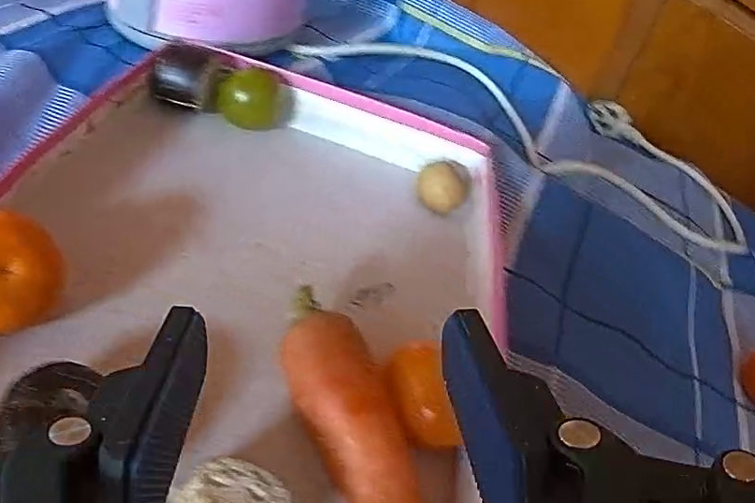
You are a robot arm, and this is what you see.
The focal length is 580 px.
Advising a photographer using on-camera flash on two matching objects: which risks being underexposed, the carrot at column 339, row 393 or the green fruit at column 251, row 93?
the green fruit
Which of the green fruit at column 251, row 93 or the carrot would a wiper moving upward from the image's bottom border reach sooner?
the carrot
